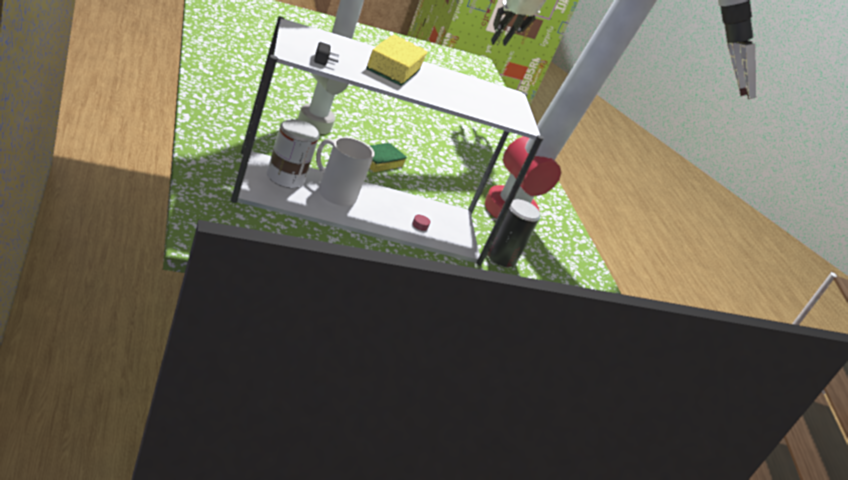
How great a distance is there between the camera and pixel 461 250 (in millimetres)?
1662

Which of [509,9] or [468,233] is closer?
[468,233]

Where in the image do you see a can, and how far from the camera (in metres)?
(514, 234), 1.636 metres

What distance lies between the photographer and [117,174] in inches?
103.73

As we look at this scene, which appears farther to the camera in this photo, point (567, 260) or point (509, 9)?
point (509, 9)

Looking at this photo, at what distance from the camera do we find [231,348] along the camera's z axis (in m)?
1.003

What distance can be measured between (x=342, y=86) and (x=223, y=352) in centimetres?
92.5

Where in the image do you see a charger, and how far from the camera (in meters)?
[324,54], 1.419 meters

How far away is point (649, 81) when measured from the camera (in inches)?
177.84

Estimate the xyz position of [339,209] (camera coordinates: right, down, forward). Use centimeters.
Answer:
(-15.8, -5.7, 162.8)

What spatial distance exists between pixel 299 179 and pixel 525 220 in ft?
1.400

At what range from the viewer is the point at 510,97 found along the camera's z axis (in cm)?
161.4

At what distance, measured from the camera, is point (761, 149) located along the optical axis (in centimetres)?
415.0

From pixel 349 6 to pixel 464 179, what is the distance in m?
0.454

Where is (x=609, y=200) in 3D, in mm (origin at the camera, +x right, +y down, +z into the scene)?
(790, -168, 3712)

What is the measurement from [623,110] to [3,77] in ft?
12.632

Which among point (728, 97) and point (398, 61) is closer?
point (398, 61)

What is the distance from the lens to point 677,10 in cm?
434.8

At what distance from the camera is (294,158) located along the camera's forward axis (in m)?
1.585
